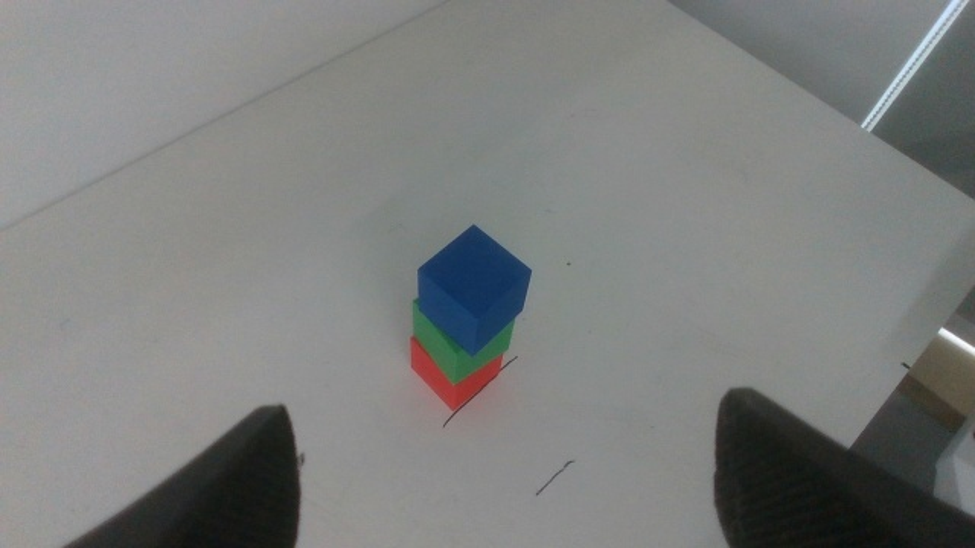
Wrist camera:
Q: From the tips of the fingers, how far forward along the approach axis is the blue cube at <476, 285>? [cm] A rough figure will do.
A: 28
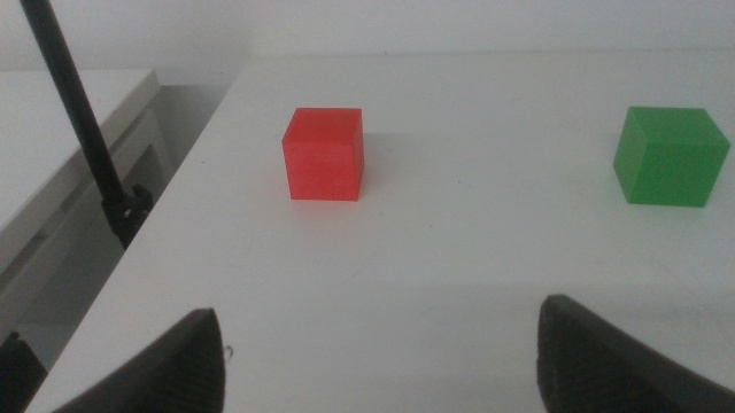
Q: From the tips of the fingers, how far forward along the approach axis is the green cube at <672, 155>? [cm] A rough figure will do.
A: 22
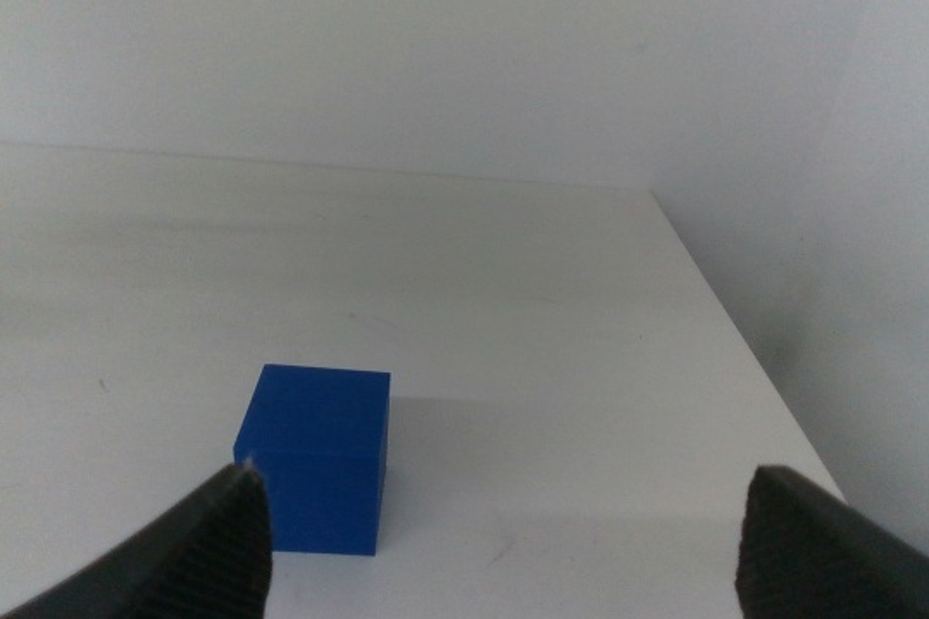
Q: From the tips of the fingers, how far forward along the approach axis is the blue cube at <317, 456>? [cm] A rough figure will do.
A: 13
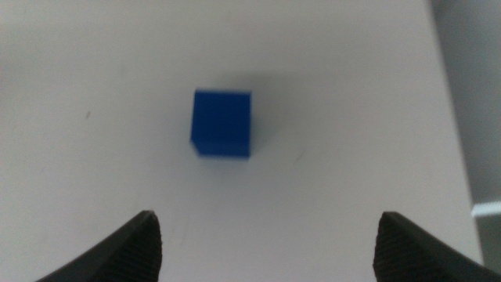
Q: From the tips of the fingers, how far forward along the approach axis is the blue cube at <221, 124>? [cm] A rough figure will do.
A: 18
